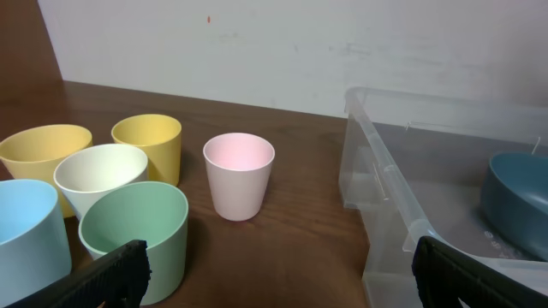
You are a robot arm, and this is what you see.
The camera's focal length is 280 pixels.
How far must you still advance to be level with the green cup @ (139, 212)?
Approximately 13.3 centimetres.
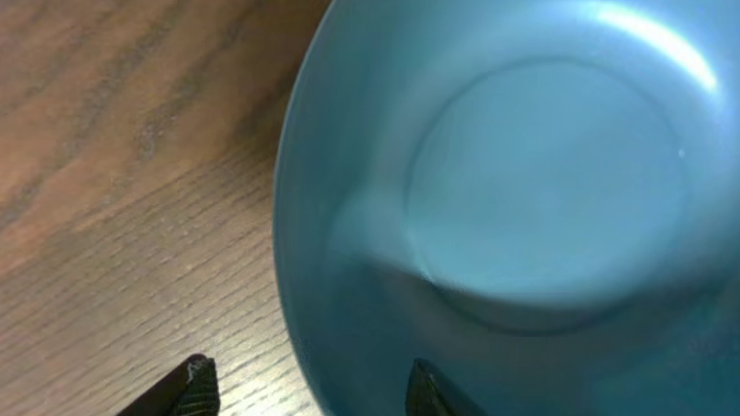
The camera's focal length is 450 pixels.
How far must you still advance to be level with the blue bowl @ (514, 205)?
Approximately 6.7 centimetres.
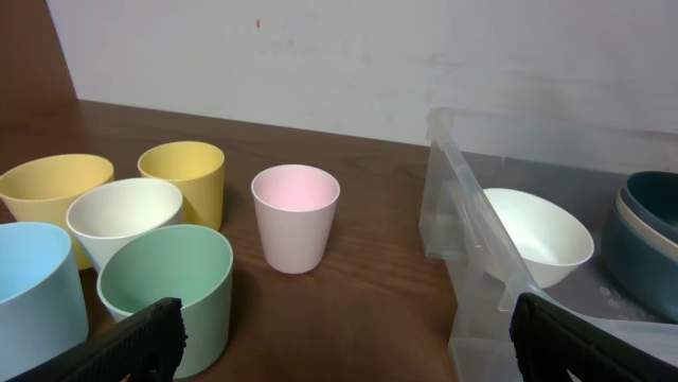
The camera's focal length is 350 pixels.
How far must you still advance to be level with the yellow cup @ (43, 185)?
Approximately 20.3 centimetres.
